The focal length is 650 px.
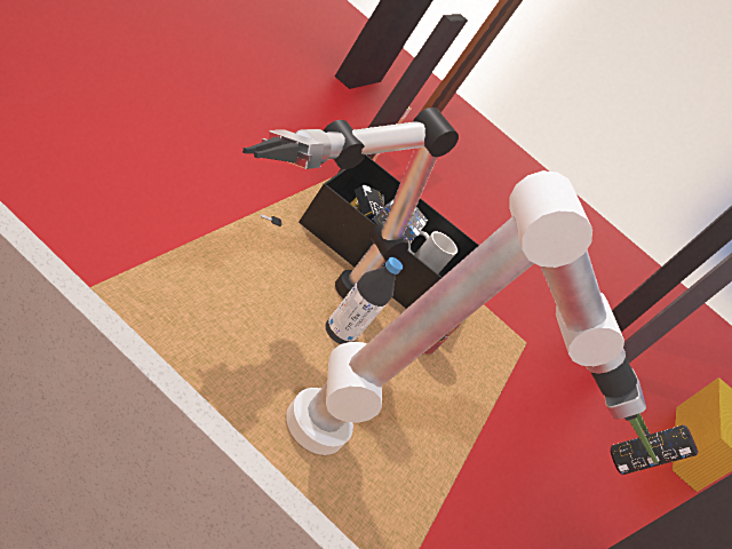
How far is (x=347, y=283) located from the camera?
1.372 metres

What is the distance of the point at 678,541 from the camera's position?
2.259 metres

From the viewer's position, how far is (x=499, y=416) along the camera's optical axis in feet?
9.387

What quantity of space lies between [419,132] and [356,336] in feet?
1.373

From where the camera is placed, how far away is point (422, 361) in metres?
1.385

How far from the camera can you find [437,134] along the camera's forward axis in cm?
108.0

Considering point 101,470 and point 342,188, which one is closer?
point 101,470

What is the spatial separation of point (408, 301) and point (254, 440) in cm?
57.5

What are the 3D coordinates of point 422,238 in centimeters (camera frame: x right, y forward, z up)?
(14.7, 168.6, 9.3)

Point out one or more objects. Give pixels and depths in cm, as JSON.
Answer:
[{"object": "can", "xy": [659, 444], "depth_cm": 111.1}, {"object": "box", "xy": [368, 201], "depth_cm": 151.2}, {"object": "mug", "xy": [435, 252], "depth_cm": 154.3}, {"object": "bottle", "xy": [363, 303], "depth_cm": 121.6}]

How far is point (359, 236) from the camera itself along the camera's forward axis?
145.3 cm

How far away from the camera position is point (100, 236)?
7.605 ft

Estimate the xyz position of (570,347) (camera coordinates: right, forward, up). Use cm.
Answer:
(32.0, 102.0, -11.4)

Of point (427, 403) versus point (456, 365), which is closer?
point (427, 403)

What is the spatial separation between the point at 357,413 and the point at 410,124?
0.488 meters

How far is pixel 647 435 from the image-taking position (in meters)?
1.141

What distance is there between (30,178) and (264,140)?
168.1 centimetres

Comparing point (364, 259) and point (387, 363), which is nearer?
point (387, 363)
